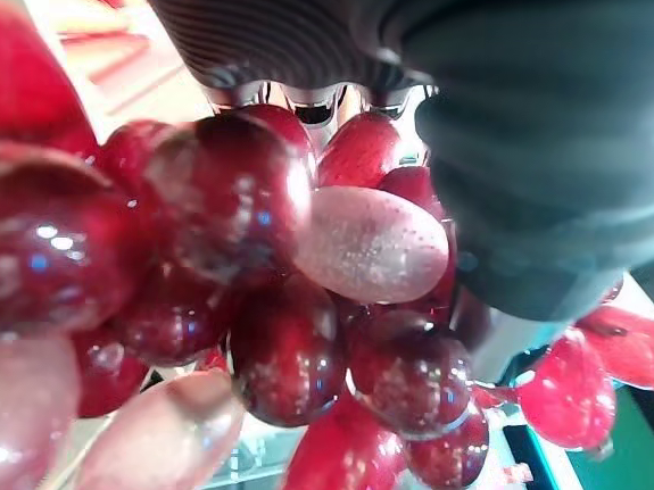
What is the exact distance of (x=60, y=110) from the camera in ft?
0.27

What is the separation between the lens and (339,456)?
0.261 ft

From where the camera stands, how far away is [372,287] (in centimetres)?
7.7

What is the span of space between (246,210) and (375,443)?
0.06 meters

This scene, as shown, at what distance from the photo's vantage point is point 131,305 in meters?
0.07

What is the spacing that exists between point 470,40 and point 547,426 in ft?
0.31

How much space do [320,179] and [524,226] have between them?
0.197ft

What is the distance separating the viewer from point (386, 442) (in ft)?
0.27

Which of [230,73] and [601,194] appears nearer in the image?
[601,194]

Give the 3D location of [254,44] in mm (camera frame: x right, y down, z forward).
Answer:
(-14, -39, 74)

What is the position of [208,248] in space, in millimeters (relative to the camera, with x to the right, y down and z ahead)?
(-22, 1, 67)

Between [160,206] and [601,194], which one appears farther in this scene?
[160,206]

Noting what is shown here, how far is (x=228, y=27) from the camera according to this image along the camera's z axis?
6.9cm

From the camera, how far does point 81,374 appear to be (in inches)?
2.72

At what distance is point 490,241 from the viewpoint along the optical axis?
2.25 inches

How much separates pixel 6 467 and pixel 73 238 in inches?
1.48

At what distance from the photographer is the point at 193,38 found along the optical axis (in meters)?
0.07

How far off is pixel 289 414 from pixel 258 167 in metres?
0.05

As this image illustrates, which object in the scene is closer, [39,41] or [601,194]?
[601,194]

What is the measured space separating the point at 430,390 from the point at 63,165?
0.08 m

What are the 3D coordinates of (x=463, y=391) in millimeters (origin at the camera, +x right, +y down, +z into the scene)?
(28, 30, 69)
